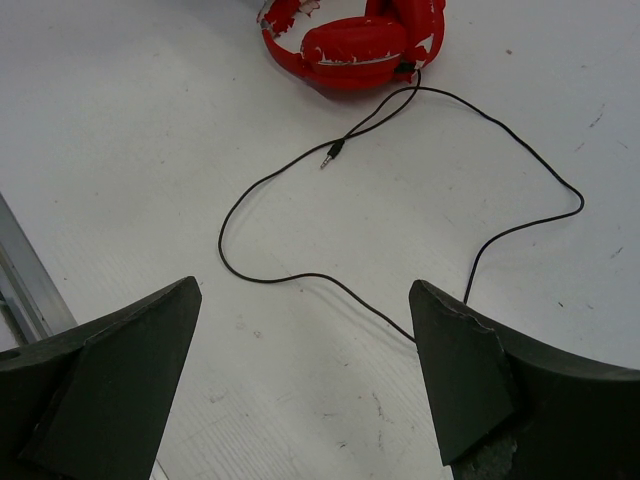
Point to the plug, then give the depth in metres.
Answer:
(330,157), 0.359 metres

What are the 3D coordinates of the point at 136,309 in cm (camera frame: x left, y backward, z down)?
(5.1, -10.8, 1.8)

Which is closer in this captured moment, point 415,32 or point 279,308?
point 279,308

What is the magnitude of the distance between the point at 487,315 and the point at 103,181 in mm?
356

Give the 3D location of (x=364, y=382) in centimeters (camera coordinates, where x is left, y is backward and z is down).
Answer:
(-3.2, -28.4, 9.9)

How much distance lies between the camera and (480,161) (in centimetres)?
35.2

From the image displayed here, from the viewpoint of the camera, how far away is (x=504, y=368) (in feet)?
0.25

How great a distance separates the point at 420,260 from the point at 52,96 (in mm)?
411

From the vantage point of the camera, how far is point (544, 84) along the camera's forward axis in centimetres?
38.4

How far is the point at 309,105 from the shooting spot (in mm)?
387

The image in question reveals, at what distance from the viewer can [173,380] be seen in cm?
12.6

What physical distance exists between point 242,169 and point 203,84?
118 mm

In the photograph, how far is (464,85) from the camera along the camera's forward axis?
1.272ft

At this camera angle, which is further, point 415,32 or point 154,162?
point 154,162

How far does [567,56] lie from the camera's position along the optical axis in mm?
396

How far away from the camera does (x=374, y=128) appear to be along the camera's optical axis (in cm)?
37.2

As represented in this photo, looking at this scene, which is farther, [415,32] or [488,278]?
[415,32]

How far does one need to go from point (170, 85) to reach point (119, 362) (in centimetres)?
38.6

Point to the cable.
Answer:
[220, 243]
